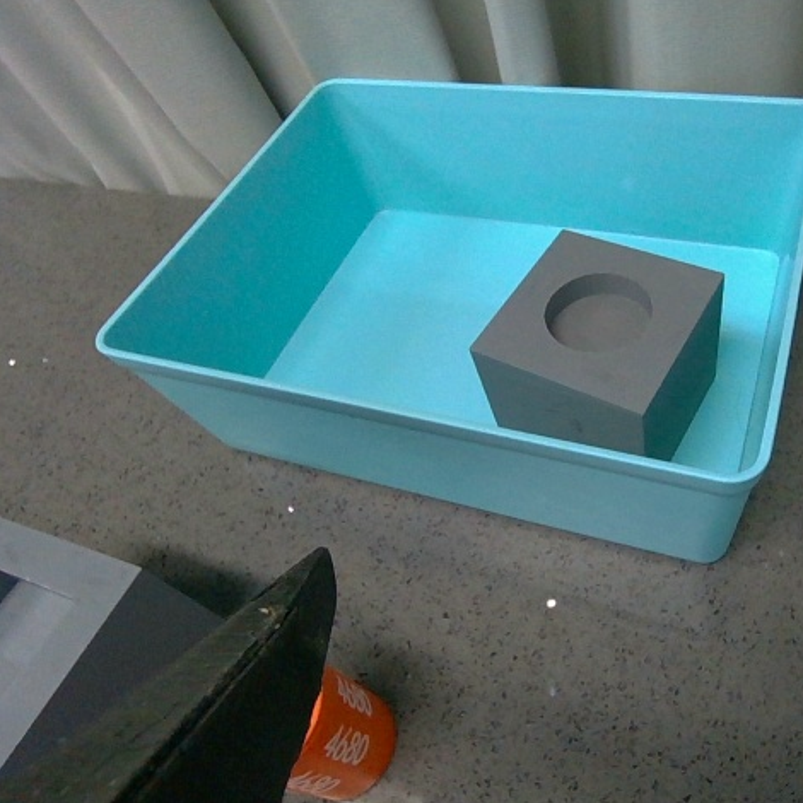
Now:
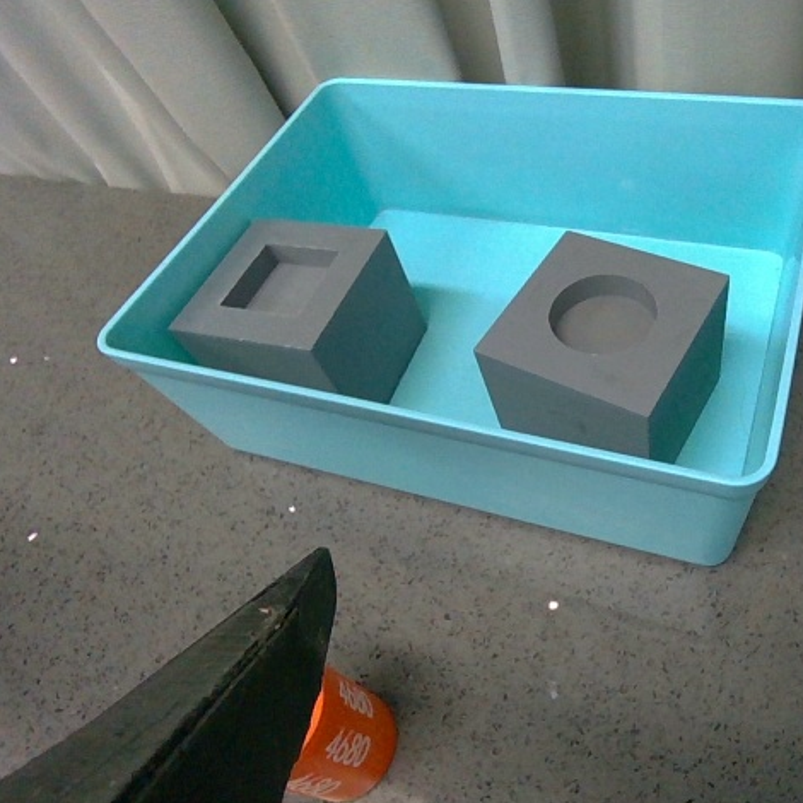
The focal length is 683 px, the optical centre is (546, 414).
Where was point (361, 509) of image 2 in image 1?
[359, 509]
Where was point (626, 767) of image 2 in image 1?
[624, 764]
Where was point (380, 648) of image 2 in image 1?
[379, 647]
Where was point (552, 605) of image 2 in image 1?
[550, 603]
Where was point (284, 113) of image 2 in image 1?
[281, 114]
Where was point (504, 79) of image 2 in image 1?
[501, 79]
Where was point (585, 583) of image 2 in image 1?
[583, 581]
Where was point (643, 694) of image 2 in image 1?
[641, 691]
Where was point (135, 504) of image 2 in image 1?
[134, 505]
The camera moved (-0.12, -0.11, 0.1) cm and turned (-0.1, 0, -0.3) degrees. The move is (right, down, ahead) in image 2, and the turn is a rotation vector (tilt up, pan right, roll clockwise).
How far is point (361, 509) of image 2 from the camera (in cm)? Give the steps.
In image 1: (359, 509)
Lens distortion: small
Without the rotation = (359, 509) rotated by (0.1, 0, 0.3) degrees = (359, 507)
Shift in x = 359 - 361 = -2 px, too small to triangulate
Estimated depth: about 37.3 cm
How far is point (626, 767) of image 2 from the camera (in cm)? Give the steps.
In image 1: (624, 764)
Lens distortion: small
Without the rotation = (624, 764) rotated by (0.1, 0, 0.3) degrees = (622, 763)
Shift in x = 622 - 626 = -4 px, too small to triangulate
Estimated depth: about 28.0 cm
